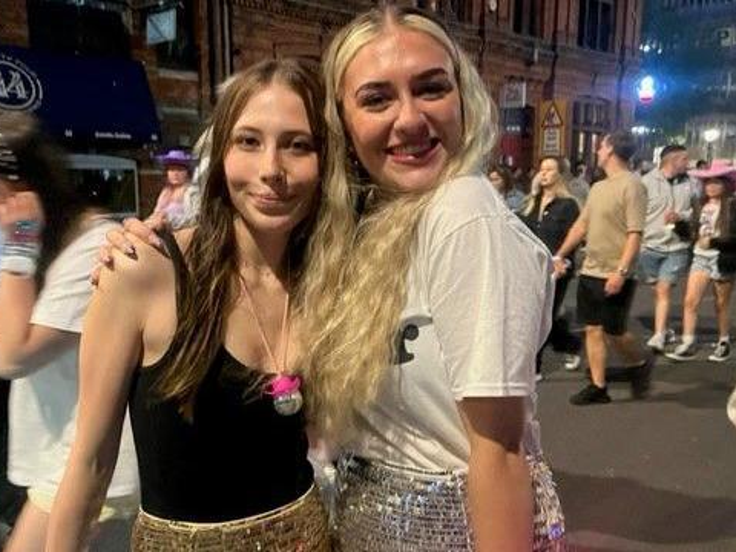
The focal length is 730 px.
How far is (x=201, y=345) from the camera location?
1343mm

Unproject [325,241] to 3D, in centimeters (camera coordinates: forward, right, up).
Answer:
(147, -8, 7)

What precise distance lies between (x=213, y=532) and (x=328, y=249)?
58cm

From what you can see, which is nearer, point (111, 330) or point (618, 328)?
point (111, 330)

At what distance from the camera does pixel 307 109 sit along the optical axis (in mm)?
1450

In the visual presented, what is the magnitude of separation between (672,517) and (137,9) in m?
12.7

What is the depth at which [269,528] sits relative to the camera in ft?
4.63

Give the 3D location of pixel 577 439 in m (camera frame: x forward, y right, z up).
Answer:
(4.92, 1.39, -1.08)

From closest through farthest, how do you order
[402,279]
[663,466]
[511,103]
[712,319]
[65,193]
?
[402,279], [65,193], [663,466], [712,319], [511,103]

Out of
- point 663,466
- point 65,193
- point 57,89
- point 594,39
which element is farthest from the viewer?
point 594,39

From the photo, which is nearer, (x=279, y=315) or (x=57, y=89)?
(x=279, y=315)

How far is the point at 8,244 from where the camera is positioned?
2.10 meters

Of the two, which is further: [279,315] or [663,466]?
[663,466]

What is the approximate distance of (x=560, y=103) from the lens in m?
12.1

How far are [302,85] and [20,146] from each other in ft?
4.25

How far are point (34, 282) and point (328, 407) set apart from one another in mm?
1126

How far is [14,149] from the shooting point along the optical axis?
2300mm

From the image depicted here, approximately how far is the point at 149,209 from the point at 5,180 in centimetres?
1181

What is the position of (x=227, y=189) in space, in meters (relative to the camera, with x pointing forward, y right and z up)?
(1.50, -0.29, 0.18)

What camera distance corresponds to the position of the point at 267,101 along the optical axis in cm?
142

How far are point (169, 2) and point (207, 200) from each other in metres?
12.8

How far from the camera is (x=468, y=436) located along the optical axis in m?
1.22

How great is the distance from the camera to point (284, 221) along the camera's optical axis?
57.4 inches
